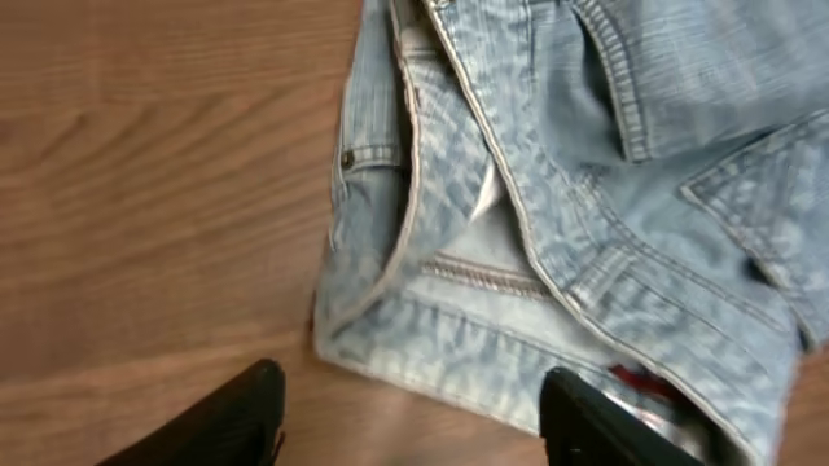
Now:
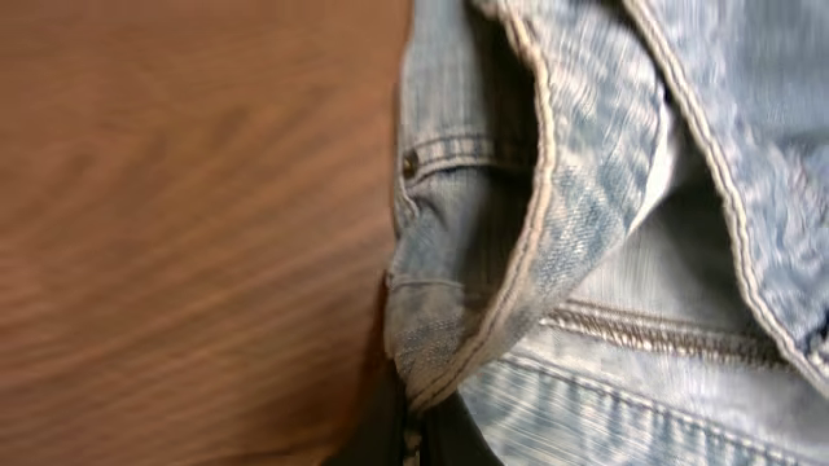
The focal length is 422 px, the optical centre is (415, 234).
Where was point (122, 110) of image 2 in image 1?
[121, 86]
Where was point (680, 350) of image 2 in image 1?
[517, 291]
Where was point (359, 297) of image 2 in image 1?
[297, 238]
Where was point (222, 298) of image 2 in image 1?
[192, 232]
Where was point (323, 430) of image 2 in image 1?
[262, 329]
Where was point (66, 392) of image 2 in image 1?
[65, 293]
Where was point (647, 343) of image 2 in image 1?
[494, 286]
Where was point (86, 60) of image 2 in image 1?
[92, 43]
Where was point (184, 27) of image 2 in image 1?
[175, 27]
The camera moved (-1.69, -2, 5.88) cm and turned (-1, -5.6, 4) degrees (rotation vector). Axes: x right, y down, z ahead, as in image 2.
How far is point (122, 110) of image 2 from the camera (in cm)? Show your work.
In image 1: (121, 86)
Lens distortion: small
Without the rotation = (121, 86) rotated by (1, 5.6, -4) degrees = (168, 105)
Shift in x = 168 - 122 = 46 px
Pixels from centre = 168 - 415 = -247 px
Depth = (focal length · move right - pixels from centre · move ahead) / shift = (422 · (-1.69) - (-247) · 5.88) / 46 = (-713.18 - (-1452.36)) / 46 = 739.18 / 46 = 16.1 cm
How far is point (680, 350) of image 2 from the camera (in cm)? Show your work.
In image 1: (517, 291)
Lens distortion: small
Without the rotation = (517, 291) rotated by (1, 5.6, -4) degrees = (565, 276)
Shift in x = 565 - 680 = -115 px
Pixels from centre = 565 - 415 = 150 px
Depth = (focal length · move right - pixels from centre · move ahead) / shift = (422 · (-1.69) - 150 · 5.88) / (-115) = (-713.18 - 882) / (-115) = -1595.18 / (-115) = 13.9 cm
